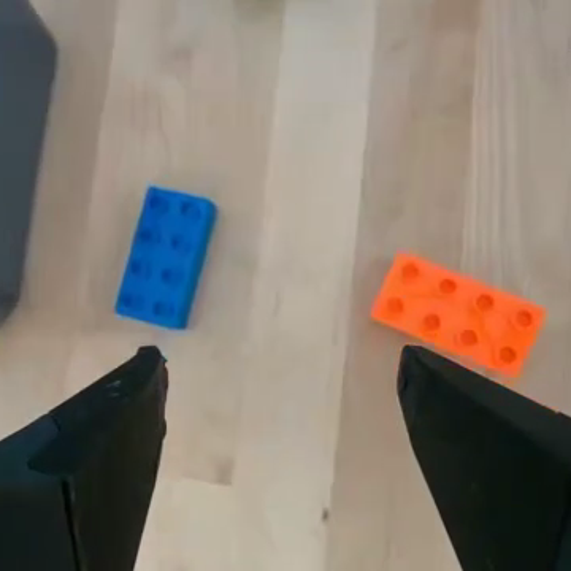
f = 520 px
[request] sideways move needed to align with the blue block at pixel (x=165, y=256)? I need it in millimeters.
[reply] left: 43
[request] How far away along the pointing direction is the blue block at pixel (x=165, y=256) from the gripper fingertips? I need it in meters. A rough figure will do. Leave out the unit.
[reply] 0.13
